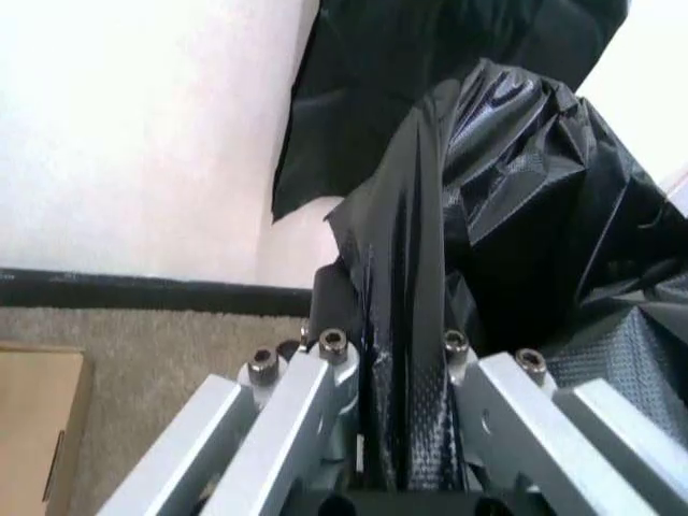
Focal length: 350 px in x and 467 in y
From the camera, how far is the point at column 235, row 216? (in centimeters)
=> about 44.0 centimeters
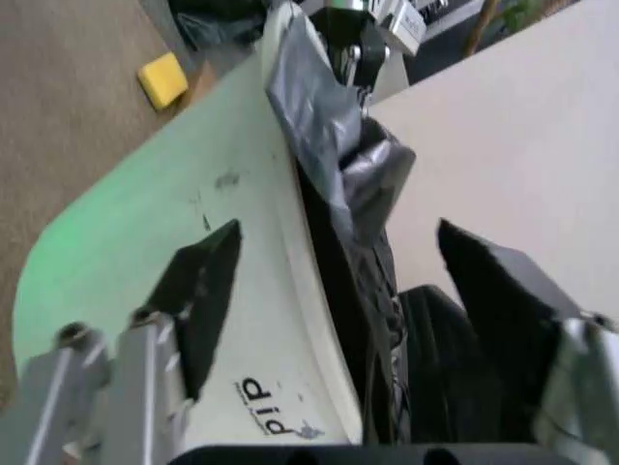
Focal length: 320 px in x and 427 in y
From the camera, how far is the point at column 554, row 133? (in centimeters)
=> about 56.4 centimeters
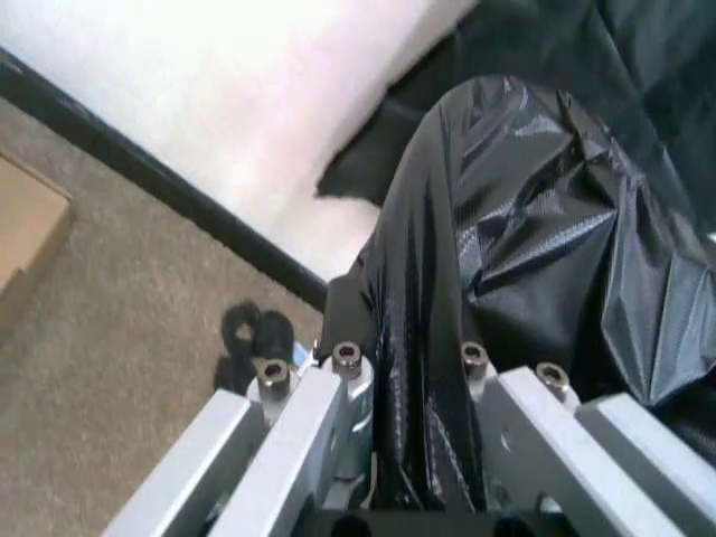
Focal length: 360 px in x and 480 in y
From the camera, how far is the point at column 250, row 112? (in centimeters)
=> about 37.5 centimeters
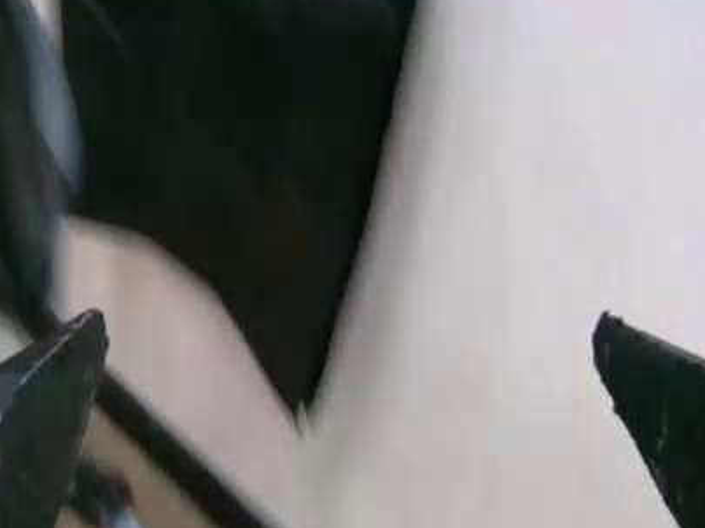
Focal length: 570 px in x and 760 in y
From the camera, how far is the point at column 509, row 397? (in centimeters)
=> about 39.3 centimeters
